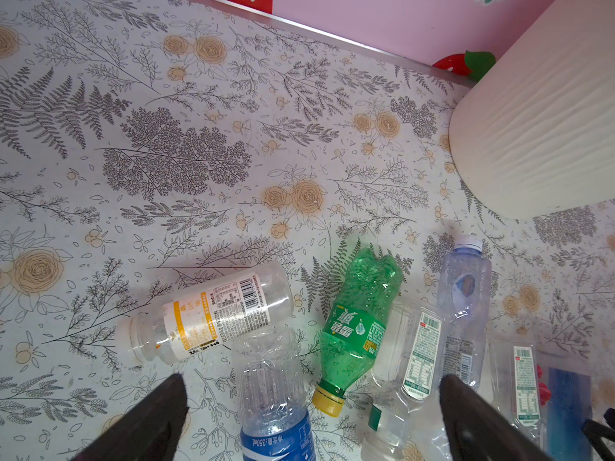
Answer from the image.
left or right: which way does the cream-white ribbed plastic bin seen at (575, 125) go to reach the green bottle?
Left

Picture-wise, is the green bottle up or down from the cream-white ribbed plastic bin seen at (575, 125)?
Down

